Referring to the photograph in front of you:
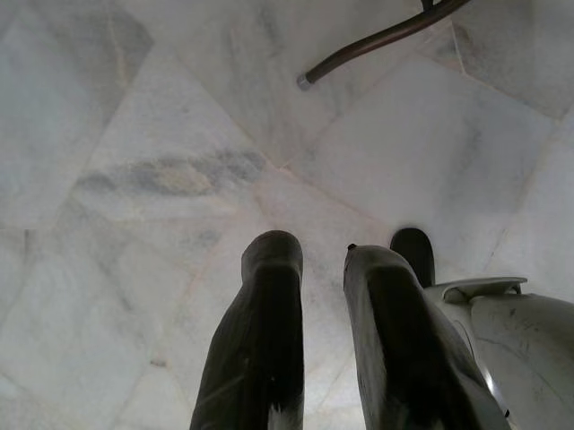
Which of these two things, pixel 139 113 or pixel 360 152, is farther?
pixel 139 113

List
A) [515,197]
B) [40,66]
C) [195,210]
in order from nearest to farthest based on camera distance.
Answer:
[515,197] < [195,210] < [40,66]

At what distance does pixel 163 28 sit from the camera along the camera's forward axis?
0.74 metres

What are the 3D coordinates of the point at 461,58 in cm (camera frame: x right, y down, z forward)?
(30.0, -27.1, 64.4)

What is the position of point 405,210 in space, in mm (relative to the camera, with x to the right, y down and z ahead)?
(202, -4, 645)

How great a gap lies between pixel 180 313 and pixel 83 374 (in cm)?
24.5

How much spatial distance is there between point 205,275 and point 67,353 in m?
0.34

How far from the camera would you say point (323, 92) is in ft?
2.22

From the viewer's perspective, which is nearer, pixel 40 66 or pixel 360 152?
pixel 360 152

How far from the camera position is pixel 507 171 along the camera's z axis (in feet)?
2.04

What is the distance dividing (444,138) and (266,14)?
40.4 centimetres

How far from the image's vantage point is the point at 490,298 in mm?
321

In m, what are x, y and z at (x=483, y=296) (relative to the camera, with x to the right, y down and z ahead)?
(0.182, 0.079, 0.345)

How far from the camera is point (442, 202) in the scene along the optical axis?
636 mm

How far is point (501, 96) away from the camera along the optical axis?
0.63 meters

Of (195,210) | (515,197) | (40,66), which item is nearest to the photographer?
(515,197)

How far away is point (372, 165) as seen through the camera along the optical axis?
65.7 cm

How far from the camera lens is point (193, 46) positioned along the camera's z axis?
72.4 cm

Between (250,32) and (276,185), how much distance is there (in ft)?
0.98

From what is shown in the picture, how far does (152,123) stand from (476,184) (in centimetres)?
61.8

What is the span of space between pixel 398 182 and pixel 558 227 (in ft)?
0.88

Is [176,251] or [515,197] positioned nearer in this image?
[515,197]

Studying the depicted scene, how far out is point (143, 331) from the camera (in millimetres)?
717
